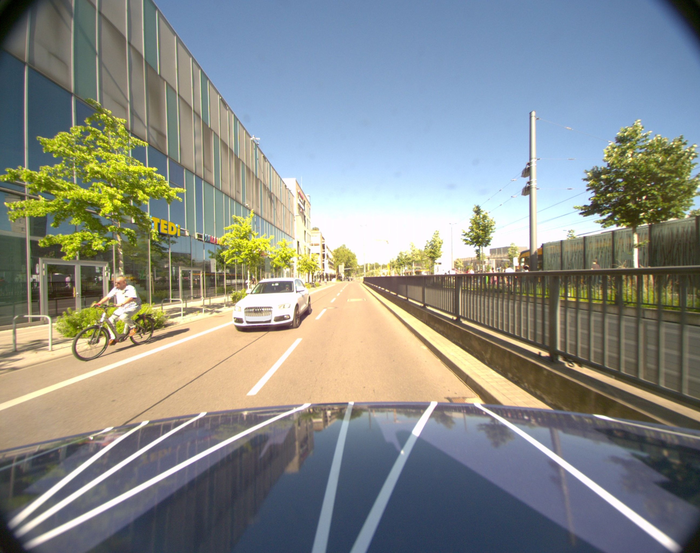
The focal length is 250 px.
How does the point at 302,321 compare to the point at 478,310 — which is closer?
the point at 478,310

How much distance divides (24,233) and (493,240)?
74.6 feet

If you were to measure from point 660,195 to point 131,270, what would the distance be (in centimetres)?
2466

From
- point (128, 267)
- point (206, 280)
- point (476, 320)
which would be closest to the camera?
point (476, 320)

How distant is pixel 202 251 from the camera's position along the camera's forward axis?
1830cm

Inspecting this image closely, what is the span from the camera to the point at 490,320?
3.90 m

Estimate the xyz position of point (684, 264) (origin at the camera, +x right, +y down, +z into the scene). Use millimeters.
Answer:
(10532, -469, 7770)

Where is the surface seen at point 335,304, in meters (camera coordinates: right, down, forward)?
(-0.99, 1.55, 14.83)

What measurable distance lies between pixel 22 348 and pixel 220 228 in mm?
15532

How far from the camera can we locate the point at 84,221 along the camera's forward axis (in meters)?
7.30

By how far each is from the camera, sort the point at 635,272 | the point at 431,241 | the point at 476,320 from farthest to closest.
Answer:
the point at 431,241 > the point at 635,272 > the point at 476,320

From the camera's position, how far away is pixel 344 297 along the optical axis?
19969 millimetres

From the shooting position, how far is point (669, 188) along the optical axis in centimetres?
734

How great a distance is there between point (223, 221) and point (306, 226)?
3638 cm

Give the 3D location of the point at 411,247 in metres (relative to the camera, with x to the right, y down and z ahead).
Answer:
(9.32, -4.92, 38.17)

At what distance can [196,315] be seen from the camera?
12.1m

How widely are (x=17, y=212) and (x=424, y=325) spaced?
478 inches

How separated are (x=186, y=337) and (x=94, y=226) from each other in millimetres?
4425

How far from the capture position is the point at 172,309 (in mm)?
13843

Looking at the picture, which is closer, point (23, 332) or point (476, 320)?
point (476, 320)

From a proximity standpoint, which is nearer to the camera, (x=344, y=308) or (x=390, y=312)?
(x=390, y=312)

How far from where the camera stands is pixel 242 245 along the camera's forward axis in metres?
16.4

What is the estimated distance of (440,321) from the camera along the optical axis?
20.0 feet
